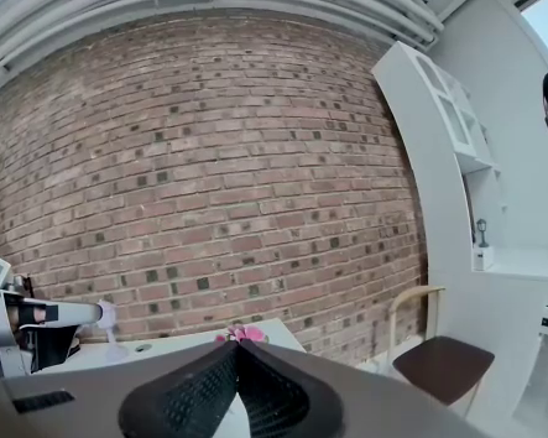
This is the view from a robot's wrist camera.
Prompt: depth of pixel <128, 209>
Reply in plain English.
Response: In this image, the depth of pixel <128, 209> is roughly 55.2 cm.

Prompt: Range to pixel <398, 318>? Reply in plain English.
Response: From where the picture was taken, pixel <398, 318> is about 81.4 cm away.

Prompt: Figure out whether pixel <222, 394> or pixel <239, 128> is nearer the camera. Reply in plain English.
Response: Depth-wise, of pixel <239, 128> and pixel <222, 394>, the nearer is pixel <222, 394>.

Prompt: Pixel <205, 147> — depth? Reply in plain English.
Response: Looking through the camera, pixel <205, 147> is about 66.9 cm away.

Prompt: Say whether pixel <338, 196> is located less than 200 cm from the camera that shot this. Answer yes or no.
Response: yes

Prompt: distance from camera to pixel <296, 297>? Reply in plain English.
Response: Pixel <296, 297> is at a depth of 67.2 cm.

